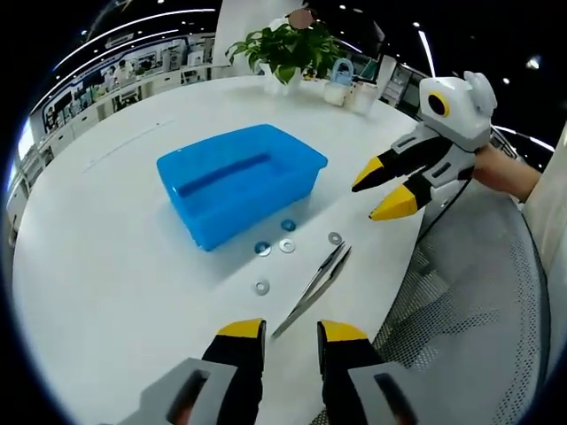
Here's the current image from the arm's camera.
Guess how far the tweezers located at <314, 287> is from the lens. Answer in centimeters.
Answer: Roughly 16.8 centimeters from the viewpoint.
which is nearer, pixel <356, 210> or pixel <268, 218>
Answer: Going with pixel <268, 218>.
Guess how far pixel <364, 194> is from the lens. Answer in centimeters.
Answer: About 26.9 centimeters from the camera.
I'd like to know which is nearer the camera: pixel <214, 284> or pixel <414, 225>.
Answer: The nearer one is pixel <214, 284>.
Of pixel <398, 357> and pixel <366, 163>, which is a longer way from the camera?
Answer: It's pixel <366, 163>.
